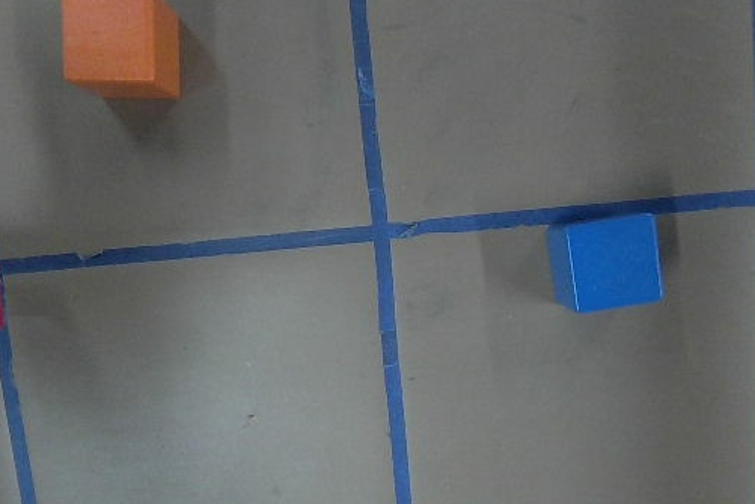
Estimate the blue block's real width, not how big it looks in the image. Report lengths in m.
The breadth of the blue block is about 0.059 metres.
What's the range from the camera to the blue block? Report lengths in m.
The depth of the blue block is 0.388 metres.
